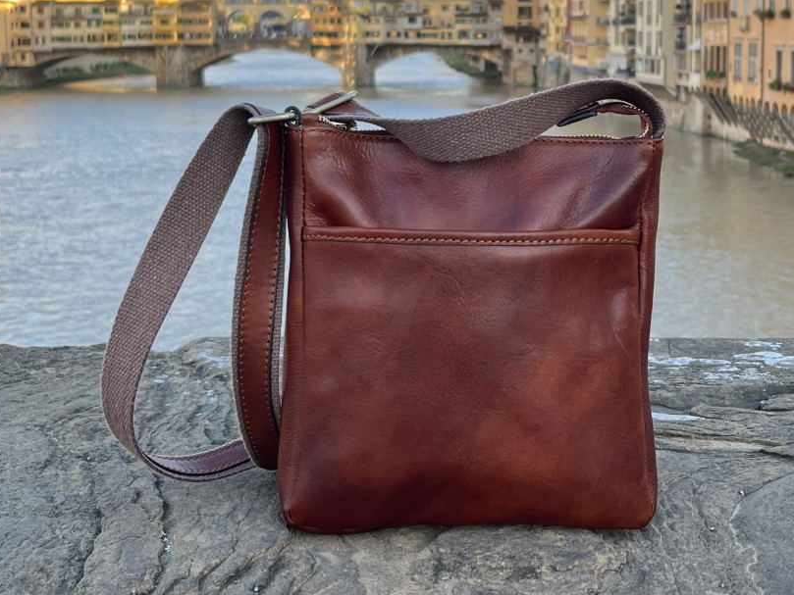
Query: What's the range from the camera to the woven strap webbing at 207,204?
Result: Somewhere near 1.48 metres.
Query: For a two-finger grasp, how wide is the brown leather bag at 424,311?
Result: Roughly 0.26 metres.
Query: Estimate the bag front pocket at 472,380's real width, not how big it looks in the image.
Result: I'd estimate 0.22 metres.
